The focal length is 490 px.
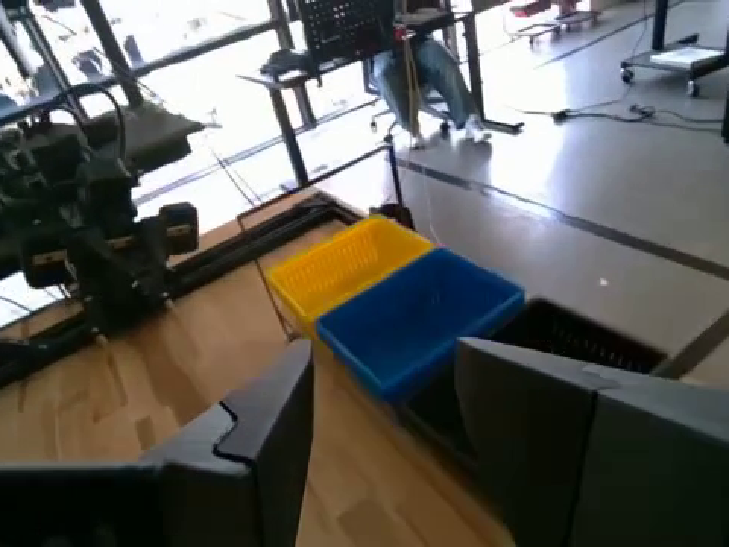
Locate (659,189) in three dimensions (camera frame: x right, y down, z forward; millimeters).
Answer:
(1317, -377, 2256)

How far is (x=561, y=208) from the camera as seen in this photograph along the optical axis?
2300 mm

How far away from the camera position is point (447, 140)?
3.29 meters

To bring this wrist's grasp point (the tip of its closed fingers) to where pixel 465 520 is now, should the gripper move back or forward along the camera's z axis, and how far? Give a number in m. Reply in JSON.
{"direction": "forward", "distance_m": 0.279}

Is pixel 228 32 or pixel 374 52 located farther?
pixel 228 32

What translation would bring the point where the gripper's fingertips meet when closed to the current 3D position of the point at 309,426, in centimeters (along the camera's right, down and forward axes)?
(-1.6, 1.1, -1.5)

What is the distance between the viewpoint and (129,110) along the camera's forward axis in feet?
4.20

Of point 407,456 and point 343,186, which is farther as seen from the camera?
point 343,186

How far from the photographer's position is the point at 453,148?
314.4 cm

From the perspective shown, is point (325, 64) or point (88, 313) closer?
point (88, 313)

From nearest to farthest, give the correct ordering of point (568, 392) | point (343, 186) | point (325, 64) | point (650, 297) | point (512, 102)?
point (568, 392), point (650, 297), point (325, 64), point (343, 186), point (512, 102)

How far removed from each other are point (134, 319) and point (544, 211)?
200.4cm

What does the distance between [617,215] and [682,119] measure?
1090 mm

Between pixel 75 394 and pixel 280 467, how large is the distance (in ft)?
2.17

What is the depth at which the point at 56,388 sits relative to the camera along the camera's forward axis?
2.077 feet

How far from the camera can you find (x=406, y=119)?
3.24m

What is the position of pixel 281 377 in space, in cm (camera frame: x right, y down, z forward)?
(-1.5, 1.8, 8.5)

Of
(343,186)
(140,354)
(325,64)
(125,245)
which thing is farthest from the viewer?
(343,186)

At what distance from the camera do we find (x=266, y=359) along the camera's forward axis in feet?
1.94

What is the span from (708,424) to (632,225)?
2298mm

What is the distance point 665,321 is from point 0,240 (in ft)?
6.06

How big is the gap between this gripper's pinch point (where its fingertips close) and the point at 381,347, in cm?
38.8

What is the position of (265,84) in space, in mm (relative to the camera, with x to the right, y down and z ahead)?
(-508, -960, 2474)

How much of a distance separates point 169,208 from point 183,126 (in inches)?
23.53

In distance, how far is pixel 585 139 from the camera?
2.84m

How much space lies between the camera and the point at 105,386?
0.61 meters

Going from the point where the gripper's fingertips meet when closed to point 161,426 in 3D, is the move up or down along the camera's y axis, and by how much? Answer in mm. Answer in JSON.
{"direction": "down", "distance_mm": 151}
